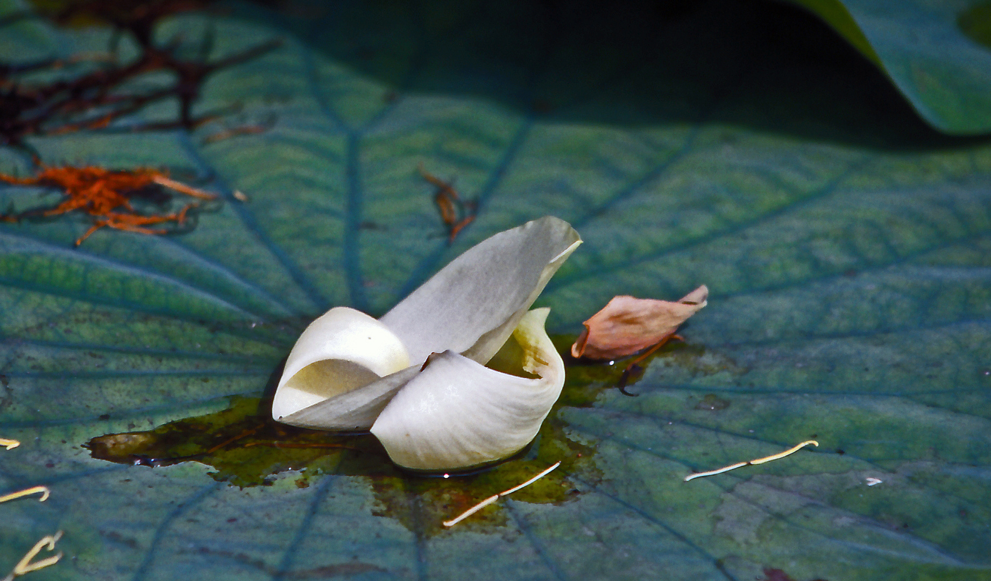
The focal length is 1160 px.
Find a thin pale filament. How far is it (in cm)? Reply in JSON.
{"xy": [752, 461], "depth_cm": 29.7}
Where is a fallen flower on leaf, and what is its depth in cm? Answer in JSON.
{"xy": [441, 359], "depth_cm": 28.3}
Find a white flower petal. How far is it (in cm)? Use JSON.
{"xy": [482, 291], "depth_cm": 31.0}
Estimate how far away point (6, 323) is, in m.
0.326
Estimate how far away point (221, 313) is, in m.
0.337
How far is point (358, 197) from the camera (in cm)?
39.7
